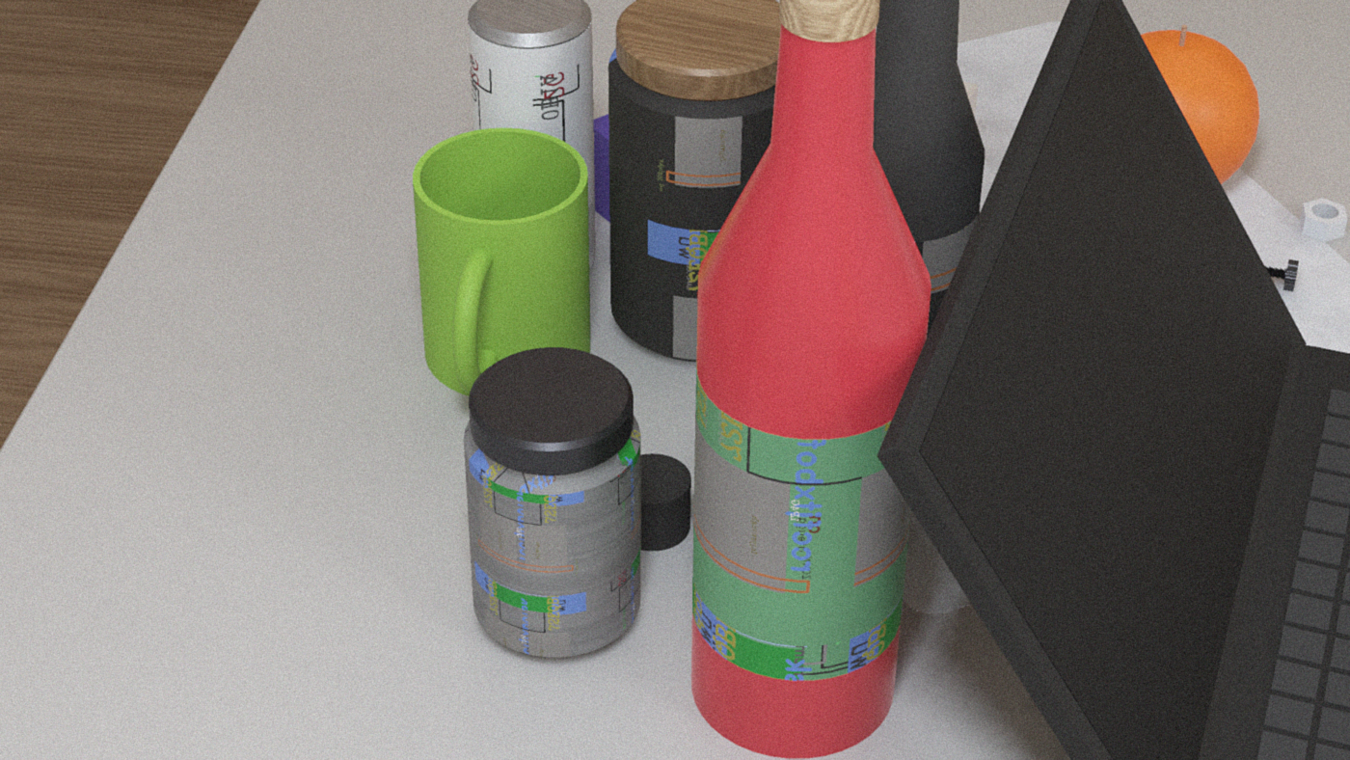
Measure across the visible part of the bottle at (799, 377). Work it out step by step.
True size ≈ 7.0 cm
Edges: (696, 375), (907, 381)
Apparent size = √((907 − 696)² + (381 − 375)²) = 211 px
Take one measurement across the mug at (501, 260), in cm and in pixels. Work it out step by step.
True size ≈ 7.1 cm
Edges: (418, 266), (588, 254)
Apparent size = √((588 − 418)² + (266 − 254)²) = 170 px
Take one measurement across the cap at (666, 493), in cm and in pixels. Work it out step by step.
True size ≈ 3.7 cm
Edges: (666, 455), (666, 549)
Apparent size = 549 − 455 = 94 px
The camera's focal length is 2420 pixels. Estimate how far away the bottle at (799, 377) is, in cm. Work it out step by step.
Distance from the camera = focal length × true size / apparent size = 2420 × 7.0 / 211 = 80.3 cm
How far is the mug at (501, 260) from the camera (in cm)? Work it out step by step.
Distance from the camera = focal length × true size / apparent size = 2420 × 7.1 / 170 = 101.1 cm
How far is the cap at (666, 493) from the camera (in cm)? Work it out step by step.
Distance from the camera = focal length × true size / apparent size = 2420 × 3.7 / 94 = 95.3 cm
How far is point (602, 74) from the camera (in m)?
1.247
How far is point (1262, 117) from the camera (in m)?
1.220
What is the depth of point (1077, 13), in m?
0.944
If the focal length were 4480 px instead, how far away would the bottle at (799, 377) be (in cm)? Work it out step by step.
Distance from the camera = focal length × true size / apparent size = 4480 × 7.0 / 211 = 148.6 cm
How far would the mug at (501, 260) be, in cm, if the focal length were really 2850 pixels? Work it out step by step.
Distance from the camera = focal length × true size / apparent size = 2850 × 7.1 / 170 = 119.0 cm
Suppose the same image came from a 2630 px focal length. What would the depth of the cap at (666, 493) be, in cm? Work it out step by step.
Distance from the camera = focal length × true size / apparent size = 2630 × 3.7 / 94 = 103.5 cm
